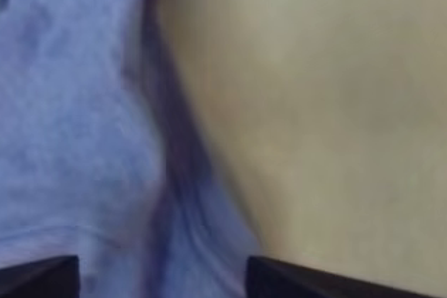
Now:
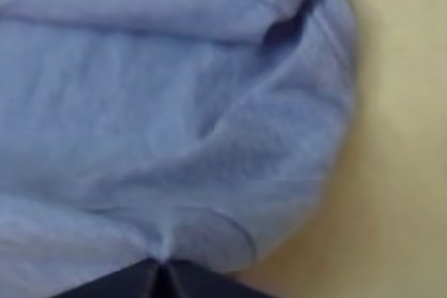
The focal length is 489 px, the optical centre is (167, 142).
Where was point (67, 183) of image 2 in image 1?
out of view
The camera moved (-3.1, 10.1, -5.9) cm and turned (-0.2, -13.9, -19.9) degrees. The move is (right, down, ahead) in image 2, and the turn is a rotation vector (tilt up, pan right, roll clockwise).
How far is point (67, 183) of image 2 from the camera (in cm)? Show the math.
Match in image 1: out of view, so can't triangulate
Depth ≈ 24.3 cm
